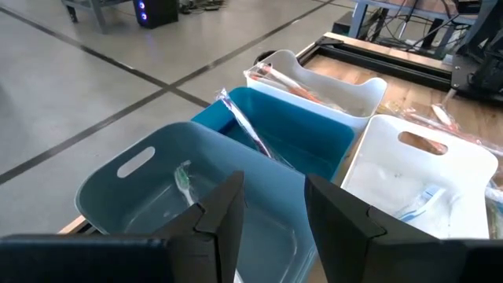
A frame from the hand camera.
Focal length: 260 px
[request] Is the tool tip closer to the teal bin at (128, 203) or the blue bin at (310, 138)? Answer in a sentence.
[reply] For the teal bin at (128, 203) versus the blue bin at (310, 138), the item nearer the tool tip is the teal bin.
